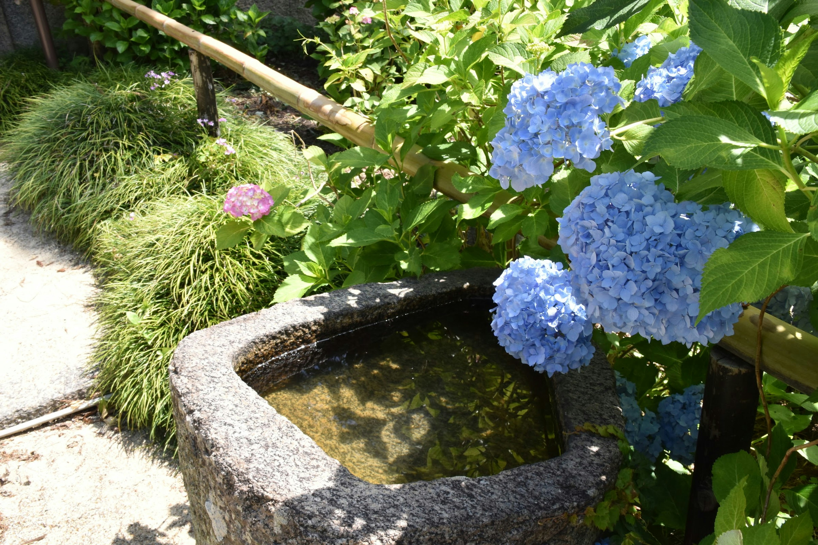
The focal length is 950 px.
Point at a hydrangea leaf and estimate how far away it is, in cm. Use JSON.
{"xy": [709, 145], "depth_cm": 84.6}
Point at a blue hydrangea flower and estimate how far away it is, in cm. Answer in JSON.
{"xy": [647, 258], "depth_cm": 94.5}
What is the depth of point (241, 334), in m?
1.402
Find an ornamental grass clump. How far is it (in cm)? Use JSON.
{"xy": [169, 297], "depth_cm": 217.6}
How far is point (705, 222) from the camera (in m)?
0.958
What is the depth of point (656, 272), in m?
0.943
